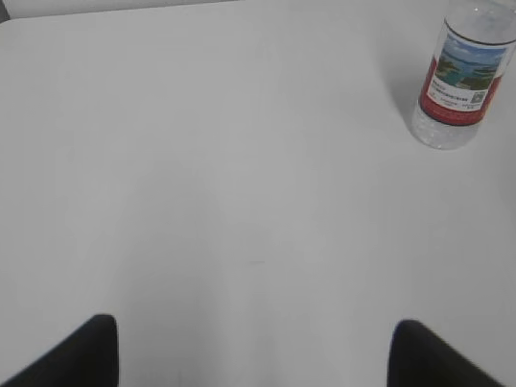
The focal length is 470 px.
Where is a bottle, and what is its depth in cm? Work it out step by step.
Location: (482, 31)
Edges: (434, 53), (500, 80)
Span in pixels = √((500 - 434)² + (80 - 53)²) = 71 px
Actual span ≈ 5.8 cm
Distance from the camera = focal length × actual span / span in pixels = 470 × 5.8 / 71 = 38.4 cm
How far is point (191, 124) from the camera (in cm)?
49.8
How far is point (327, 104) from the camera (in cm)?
50.8
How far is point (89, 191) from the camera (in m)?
0.448
